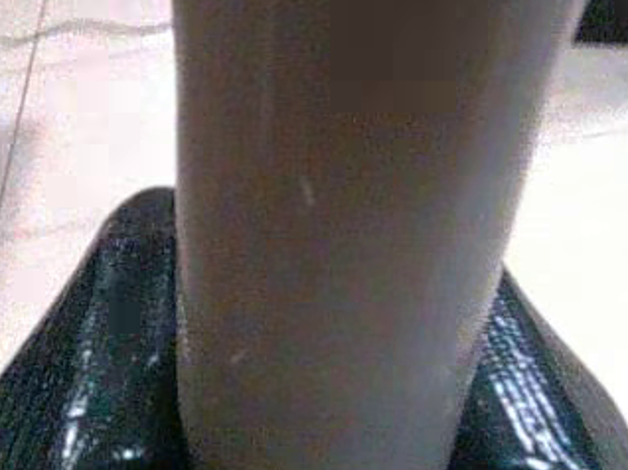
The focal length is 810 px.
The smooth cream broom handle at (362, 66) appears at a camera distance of 6 cm.
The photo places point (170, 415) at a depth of 6 cm.
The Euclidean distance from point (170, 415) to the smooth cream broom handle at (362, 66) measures 3 cm.
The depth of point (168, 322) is 6 cm.
